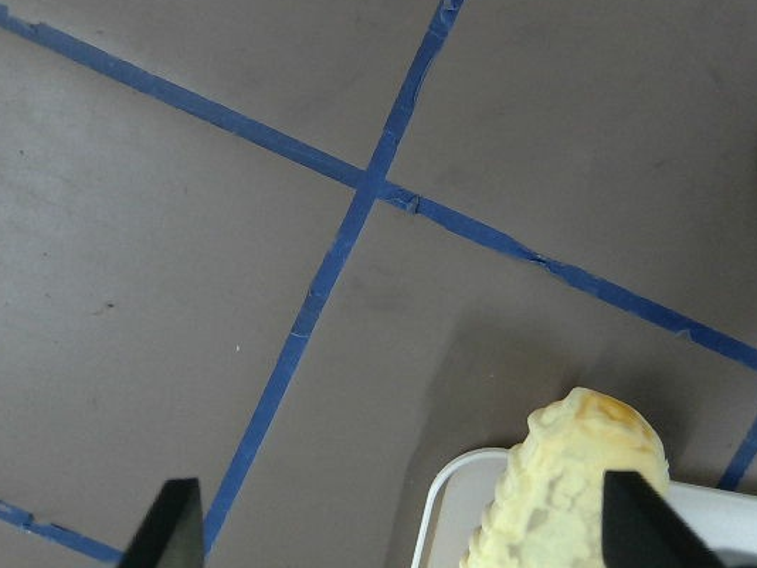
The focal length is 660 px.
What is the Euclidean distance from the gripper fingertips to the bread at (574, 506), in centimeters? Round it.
around 16 cm
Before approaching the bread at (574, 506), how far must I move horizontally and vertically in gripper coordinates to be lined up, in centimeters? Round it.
9 cm to the right, 7 cm down
